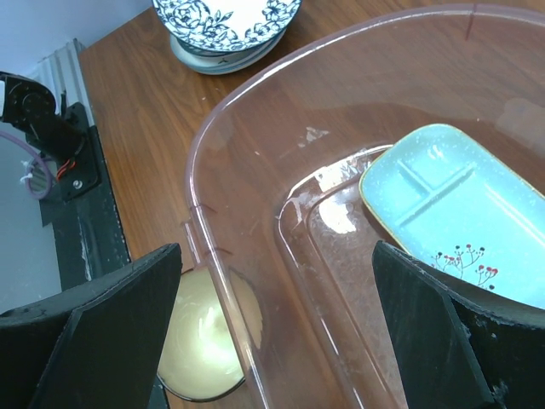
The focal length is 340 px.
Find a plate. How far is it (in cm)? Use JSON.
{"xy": [220, 25], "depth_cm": 48.8}
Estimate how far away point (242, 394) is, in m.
0.362
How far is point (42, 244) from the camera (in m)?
0.515
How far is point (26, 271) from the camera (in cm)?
50.4
